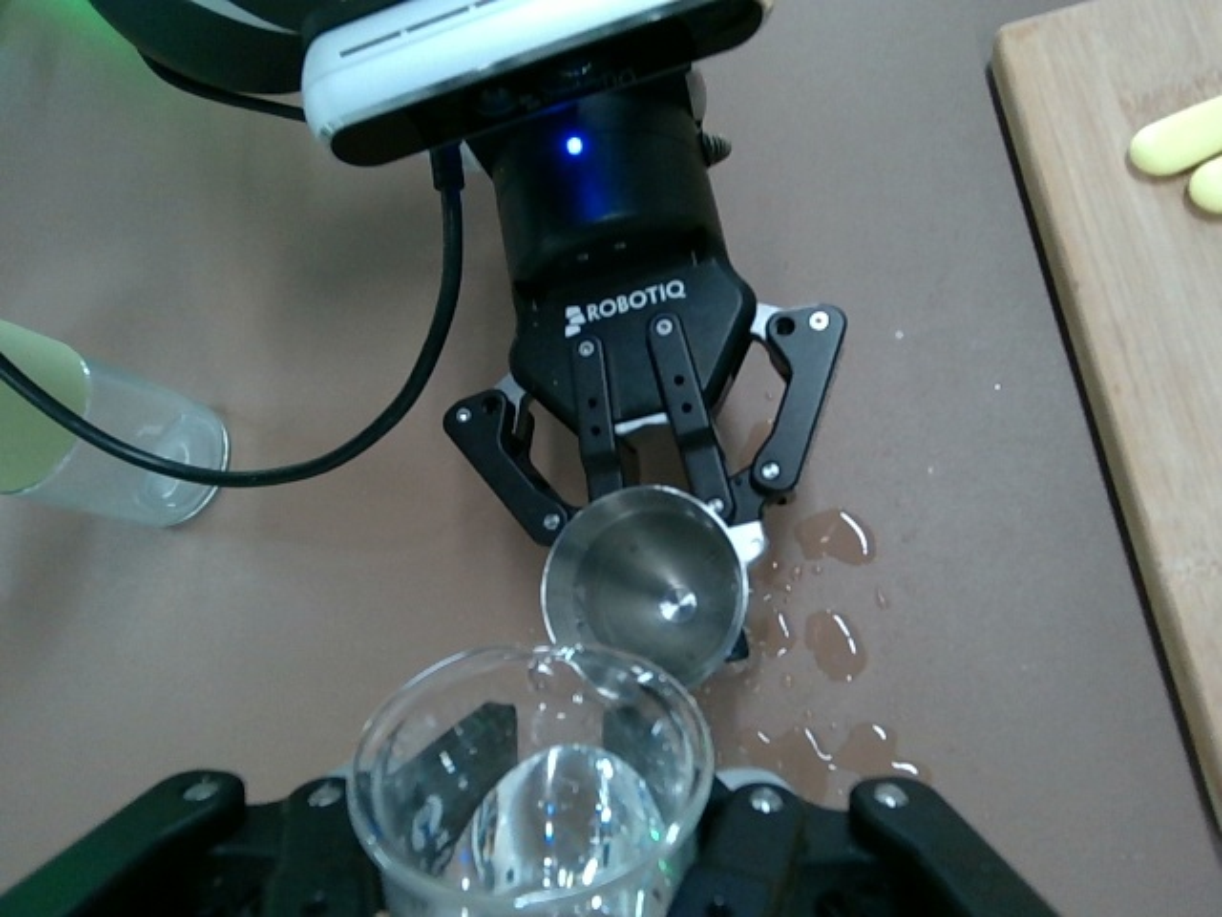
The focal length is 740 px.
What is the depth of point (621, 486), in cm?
21.4
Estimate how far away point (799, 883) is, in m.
0.095
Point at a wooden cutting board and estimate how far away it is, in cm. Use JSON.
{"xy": [1093, 71], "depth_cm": 29.8}
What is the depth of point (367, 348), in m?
0.392
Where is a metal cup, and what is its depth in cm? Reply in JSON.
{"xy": [646, 572], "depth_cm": 18.5}
